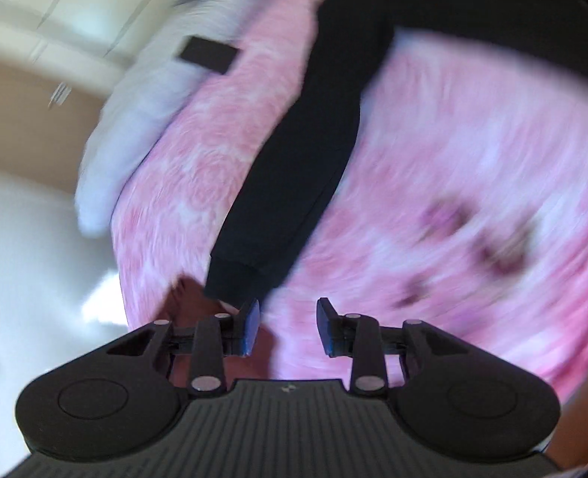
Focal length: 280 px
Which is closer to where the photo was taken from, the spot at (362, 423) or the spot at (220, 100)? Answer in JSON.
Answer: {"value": "spot at (362, 423)"}
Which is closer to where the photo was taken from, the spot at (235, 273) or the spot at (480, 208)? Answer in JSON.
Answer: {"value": "spot at (480, 208)"}
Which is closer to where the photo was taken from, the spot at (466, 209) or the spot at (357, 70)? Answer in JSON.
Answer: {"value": "spot at (466, 209)"}
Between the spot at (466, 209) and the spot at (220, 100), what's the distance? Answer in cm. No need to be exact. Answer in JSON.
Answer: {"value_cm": 51}
